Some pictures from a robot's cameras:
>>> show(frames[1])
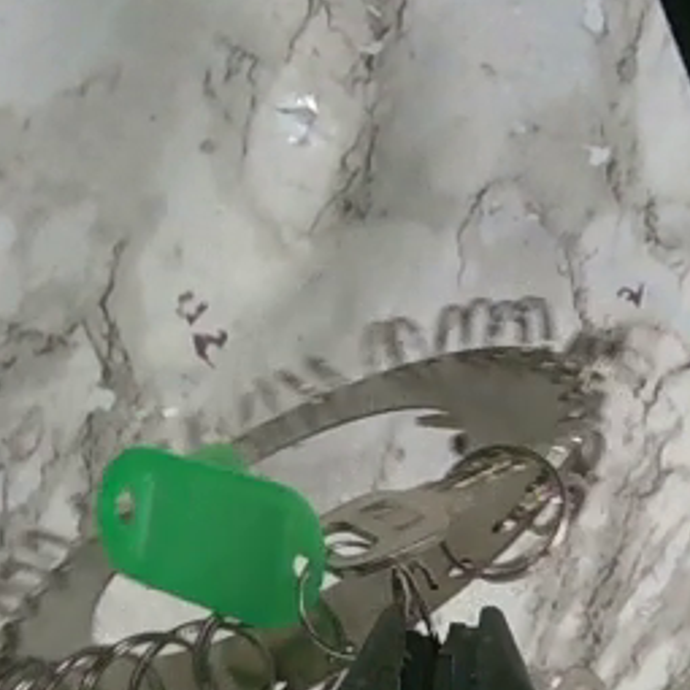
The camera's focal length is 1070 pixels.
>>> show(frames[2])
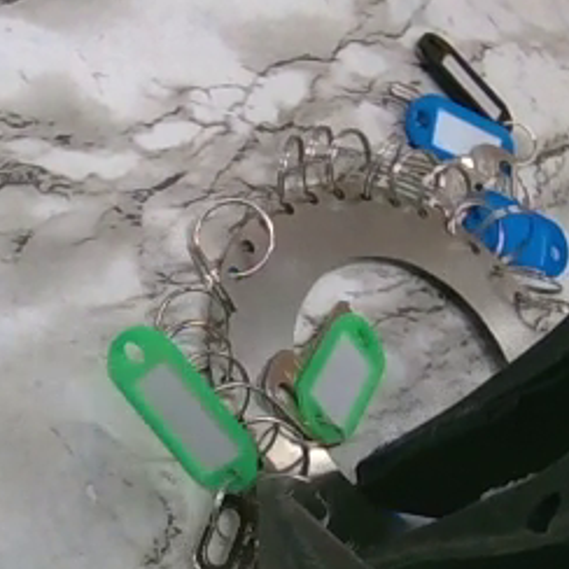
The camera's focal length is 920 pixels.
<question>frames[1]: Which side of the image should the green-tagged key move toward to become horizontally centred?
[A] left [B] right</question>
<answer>B</answer>
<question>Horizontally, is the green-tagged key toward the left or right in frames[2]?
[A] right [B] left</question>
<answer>B</answer>
